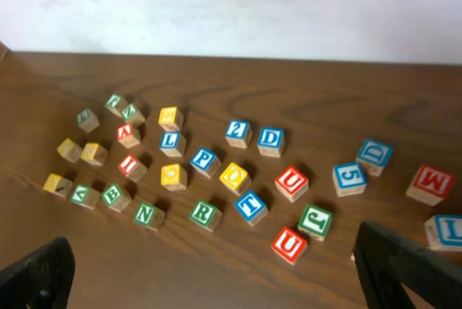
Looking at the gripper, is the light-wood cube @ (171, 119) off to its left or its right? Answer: Left
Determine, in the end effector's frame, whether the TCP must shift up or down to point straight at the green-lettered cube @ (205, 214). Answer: Down
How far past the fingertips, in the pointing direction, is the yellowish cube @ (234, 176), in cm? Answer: 26.1 cm
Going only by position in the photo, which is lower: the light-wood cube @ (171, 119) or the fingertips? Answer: The fingertips
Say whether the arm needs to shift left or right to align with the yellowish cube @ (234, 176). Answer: Right
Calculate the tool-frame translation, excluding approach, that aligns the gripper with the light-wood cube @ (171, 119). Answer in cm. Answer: 6.0 cm left, 7.2 cm down
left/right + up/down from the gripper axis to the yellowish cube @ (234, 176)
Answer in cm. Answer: 3.8 cm right, 11.7 cm down
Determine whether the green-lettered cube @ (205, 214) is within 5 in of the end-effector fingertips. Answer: No
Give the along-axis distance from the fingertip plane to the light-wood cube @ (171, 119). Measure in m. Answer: 0.376 m
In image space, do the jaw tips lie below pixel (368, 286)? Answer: No
